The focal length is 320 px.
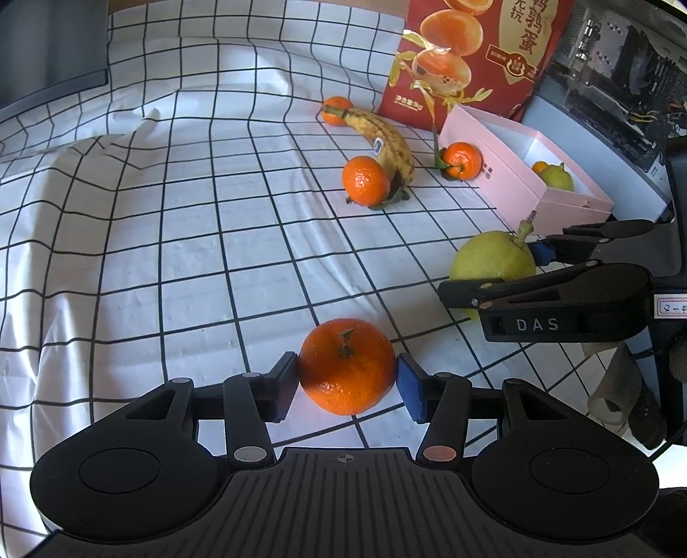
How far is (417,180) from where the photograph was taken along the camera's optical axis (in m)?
0.332

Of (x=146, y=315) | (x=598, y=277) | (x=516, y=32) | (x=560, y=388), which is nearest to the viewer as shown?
(x=598, y=277)

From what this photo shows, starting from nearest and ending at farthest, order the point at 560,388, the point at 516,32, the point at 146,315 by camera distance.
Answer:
the point at 146,315, the point at 560,388, the point at 516,32

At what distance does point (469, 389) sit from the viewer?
88mm

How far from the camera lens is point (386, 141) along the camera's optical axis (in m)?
0.312

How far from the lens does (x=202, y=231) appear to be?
0.731 ft

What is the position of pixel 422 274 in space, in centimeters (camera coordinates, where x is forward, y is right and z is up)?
(24.0, 6.0, 0.6)

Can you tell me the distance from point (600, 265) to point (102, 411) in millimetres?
272

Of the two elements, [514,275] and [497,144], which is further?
[497,144]

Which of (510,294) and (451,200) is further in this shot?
(451,200)

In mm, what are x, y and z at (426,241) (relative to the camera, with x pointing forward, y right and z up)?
(267, 70, 36)

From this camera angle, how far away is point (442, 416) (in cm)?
7.4

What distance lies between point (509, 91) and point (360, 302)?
1.415ft

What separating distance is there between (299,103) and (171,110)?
0.159m

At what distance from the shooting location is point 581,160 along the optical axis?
38.8cm

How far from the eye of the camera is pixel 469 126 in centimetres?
35.4

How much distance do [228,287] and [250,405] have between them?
13.0 centimetres

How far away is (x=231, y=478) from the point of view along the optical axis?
0.178ft

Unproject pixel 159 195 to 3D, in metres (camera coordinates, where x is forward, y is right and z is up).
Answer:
(0.238, -0.160, 0.076)

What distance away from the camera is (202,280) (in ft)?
0.643

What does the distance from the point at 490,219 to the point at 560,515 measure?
12.82 inches

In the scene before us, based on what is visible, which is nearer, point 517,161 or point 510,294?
point 510,294

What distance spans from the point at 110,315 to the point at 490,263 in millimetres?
242
